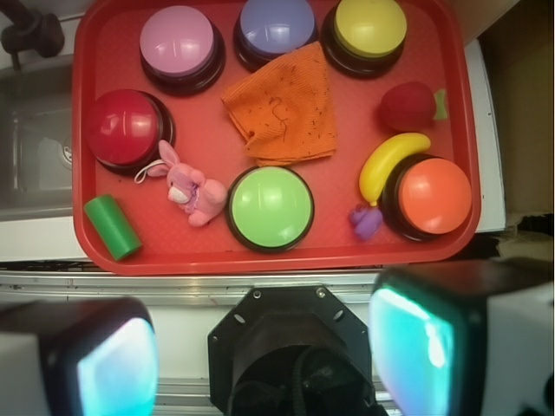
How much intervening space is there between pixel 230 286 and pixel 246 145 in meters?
0.14

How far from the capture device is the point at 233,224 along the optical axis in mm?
266

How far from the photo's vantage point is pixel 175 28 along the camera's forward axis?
0.26 metres

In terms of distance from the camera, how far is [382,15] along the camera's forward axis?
0.848 feet

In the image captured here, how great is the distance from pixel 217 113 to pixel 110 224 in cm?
15.2

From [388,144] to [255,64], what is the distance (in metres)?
0.15

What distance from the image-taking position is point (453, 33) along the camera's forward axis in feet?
0.92

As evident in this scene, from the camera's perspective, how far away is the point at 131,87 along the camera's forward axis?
0.30m

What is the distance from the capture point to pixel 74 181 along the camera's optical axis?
27.6 centimetres

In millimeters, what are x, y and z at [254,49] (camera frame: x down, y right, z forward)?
(-158, -9, 272)

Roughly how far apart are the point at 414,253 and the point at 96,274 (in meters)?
0.32

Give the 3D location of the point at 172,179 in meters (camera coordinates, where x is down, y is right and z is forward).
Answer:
(-0.031, -0.087, 0.272)

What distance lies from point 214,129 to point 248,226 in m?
0.11

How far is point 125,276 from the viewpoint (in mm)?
285

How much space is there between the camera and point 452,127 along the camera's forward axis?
291mm

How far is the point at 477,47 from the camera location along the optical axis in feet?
0.98

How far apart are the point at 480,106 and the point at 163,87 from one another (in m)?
0.35

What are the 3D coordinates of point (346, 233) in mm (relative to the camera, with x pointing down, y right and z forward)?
(21, 84, 288)
